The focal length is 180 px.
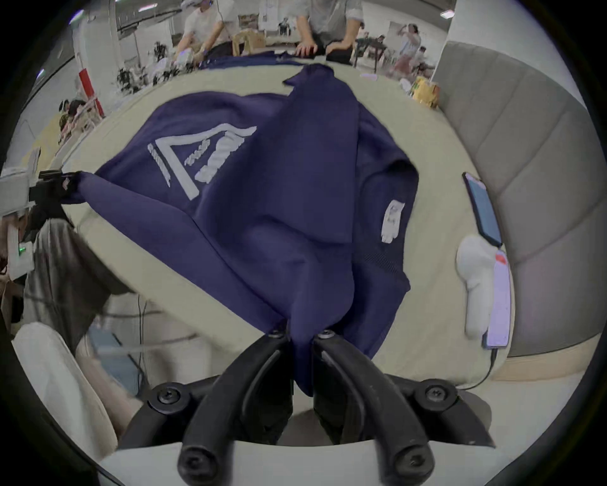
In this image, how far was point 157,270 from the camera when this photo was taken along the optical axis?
0.159m

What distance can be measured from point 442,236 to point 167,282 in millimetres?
338

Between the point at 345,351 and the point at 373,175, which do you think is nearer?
the point at 345,351

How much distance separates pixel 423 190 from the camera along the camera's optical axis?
0.223 metres

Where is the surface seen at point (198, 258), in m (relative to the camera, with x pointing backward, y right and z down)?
(-0.147, -0.096, 0.013)

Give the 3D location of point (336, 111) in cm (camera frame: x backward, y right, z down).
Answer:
(-21.6, 4.8, -19.4)

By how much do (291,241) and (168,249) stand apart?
0.429 feet

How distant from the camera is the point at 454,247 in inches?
7.38

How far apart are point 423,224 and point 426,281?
0.075m

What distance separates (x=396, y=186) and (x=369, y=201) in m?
0.049

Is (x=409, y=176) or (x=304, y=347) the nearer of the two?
(x=304, y=347)

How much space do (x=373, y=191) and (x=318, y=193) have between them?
0.065 metres

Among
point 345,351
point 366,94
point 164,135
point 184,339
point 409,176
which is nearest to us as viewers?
point 345,351

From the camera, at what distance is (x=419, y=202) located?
212mm

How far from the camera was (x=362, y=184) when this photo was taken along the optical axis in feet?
0.616

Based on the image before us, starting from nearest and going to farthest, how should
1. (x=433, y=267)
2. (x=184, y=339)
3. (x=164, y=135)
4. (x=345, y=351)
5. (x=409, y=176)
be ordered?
(x=345, y=351) → (x=184, y=339) → (x=433, y=267) → (x=409, y=176) → (x=164, y=135)

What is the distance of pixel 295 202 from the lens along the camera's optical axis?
0.555 ft

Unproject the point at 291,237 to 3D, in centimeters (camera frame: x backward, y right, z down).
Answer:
(-15.0, -1.0, -0.5)

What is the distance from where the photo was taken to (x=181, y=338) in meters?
0.140

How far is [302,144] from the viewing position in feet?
0.635

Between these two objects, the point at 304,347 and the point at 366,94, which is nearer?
the point at 304,347

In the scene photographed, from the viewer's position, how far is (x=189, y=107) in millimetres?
257

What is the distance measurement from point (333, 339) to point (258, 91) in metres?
0.511
